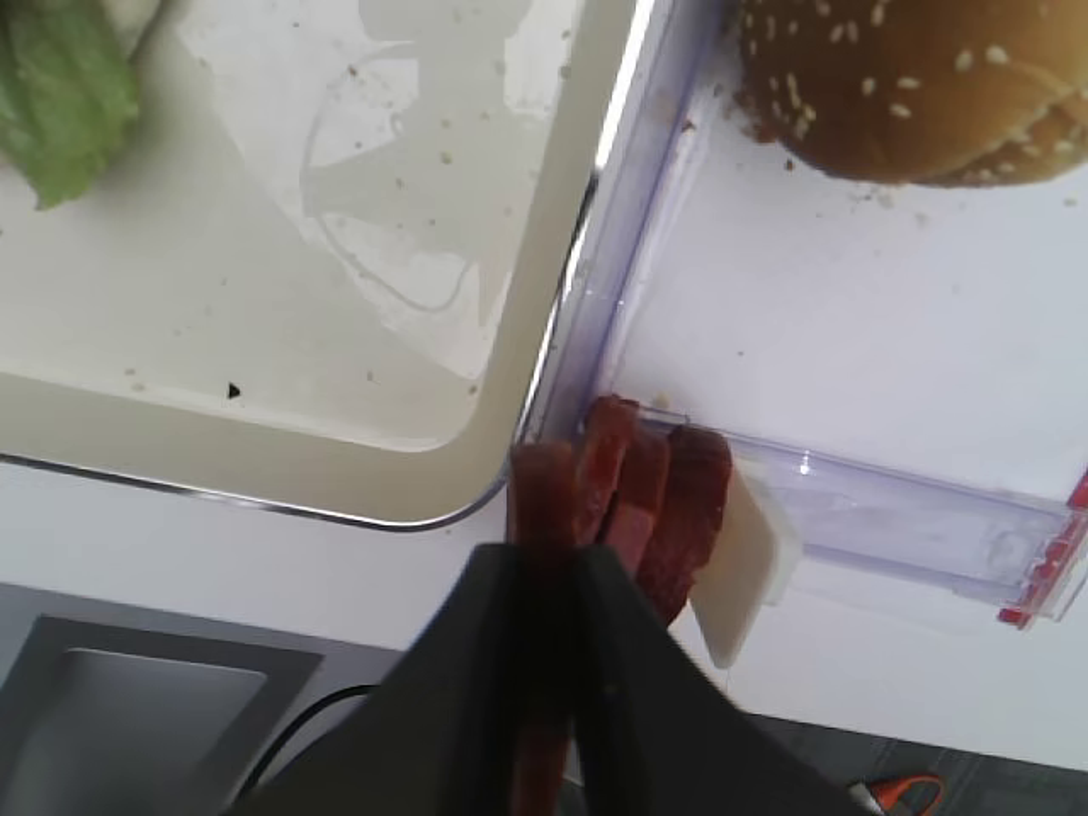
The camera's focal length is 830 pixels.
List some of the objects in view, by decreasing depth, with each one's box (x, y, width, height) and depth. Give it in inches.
1. clear plastic tray: [530, 0, 558, 626]; 10.6 in
2. white rectangular tray: [0, 0, 634, 525]; 8.3 in
3. green lettuce leaf: [0, 0, 139, 209]; 6.8 in
4. sesame burger bun: [740, 0, 348, 187]; 4.8 in

